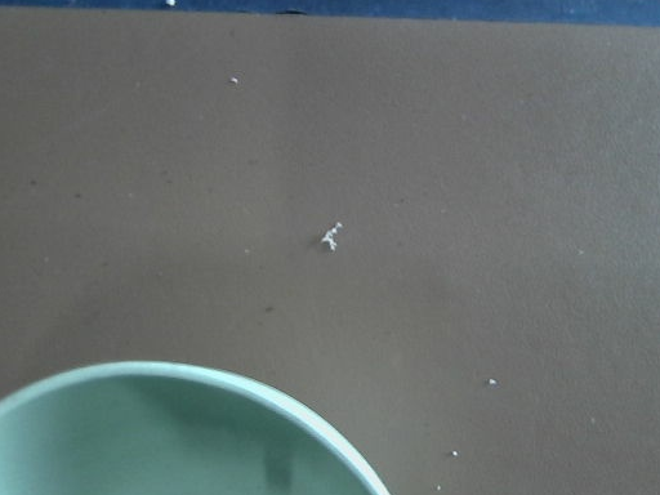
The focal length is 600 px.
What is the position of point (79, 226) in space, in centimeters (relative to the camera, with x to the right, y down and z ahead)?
(-8.3, -0.7, 19.7)

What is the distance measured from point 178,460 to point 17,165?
0.366ft

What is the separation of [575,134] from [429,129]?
44 mm

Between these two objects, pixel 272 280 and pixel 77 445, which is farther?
pixel 272 280

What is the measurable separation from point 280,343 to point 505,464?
3.03 inches

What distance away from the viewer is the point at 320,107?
7.44 inches

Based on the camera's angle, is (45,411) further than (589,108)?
No

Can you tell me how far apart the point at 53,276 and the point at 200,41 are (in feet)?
0.30

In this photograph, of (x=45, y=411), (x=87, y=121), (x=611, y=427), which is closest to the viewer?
(x=45, y=411)

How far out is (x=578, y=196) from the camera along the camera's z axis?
0.589ft

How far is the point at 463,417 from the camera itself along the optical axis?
18.2 centimetres

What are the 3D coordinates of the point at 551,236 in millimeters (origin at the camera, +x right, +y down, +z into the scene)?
(67, -3, 180)

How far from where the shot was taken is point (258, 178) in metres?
0.19

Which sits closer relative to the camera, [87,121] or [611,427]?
[611,427]

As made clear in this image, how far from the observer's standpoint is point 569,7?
0.18m

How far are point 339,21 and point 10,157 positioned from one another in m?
0.12

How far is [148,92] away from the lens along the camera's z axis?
0.642ft

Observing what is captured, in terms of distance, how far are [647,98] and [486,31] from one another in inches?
2.05

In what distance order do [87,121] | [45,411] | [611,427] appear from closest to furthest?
[45,411] → [611,427] → [87,121]

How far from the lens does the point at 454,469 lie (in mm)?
181

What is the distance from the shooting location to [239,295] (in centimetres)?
19.0

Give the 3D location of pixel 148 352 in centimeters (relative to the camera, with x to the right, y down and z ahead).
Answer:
(-5.8, 3.4, 19.3)

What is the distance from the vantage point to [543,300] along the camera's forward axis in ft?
0.59
